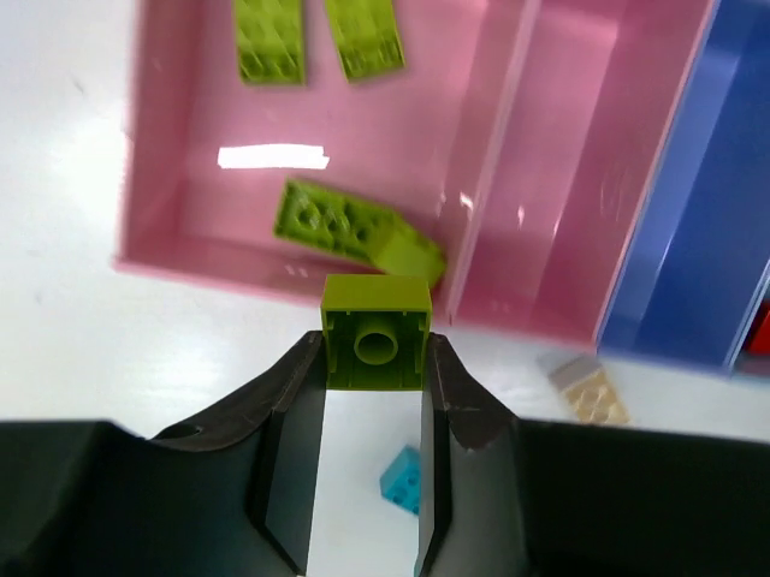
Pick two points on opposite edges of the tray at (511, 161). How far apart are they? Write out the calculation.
Real size ~ 22.3 cm
Edge pixels: (133, 128), (649, 174)
Size in the image = sqrt((649 - 133)**2 + (174 - 128)**2) = 518 px
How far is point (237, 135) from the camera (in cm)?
25.2
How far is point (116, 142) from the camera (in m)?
0.252
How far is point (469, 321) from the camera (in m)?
0.219
